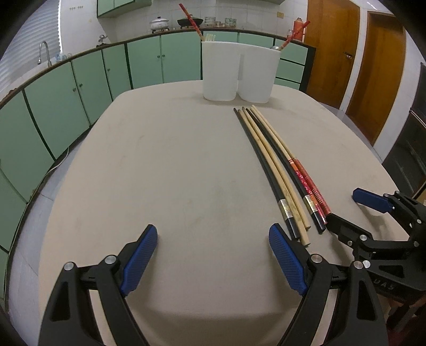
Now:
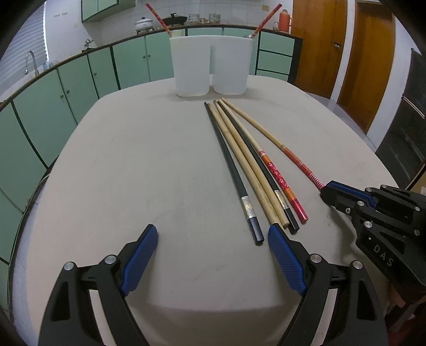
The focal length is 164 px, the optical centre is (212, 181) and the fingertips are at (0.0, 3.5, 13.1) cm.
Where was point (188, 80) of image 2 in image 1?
[217, 85]
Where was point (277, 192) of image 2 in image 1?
[307, 197]
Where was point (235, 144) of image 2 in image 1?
[265, 151]
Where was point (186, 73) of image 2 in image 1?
[215, 78]
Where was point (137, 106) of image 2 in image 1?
[164, 106]
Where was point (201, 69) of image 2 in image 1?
[229, 75]
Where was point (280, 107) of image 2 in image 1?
[299, 118]
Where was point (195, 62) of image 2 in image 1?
[225, 68]
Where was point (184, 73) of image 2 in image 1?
[213, 78]
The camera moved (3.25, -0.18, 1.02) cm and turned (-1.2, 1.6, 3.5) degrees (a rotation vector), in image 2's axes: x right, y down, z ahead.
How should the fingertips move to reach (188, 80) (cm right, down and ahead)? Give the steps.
In image 1: (217, 85)
Lens distortion: too large to triangulate
Depth ~ 25.5 cm
Right of the camera ~ -4.4 cm
Down from the camera ~ -18.3 cm
Offset = (right, down, depth) - fingertips = (-4.4, -18.3, 25.5) - (0.0, 3.5, 13.1) = (-4.4, -21.8, 12.4) cm
Would the fingertips close on that exact spot? no
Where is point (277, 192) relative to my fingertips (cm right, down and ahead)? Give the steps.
In image 1: (307, 197)
Lens distortion: too large to triangulate
Depth ~ 13.8 cm
Right of the camera ~ 5.8 cm
Down from the camera ~ 1.1 cm
Offset = (right, down, depth) - fingertips = (5.8, 1.1, 13.8) - (0.0, 3.5, 13.1) = (5.8, -2.4, 0.7) cm
Would the fingertips close on that exact spot? no
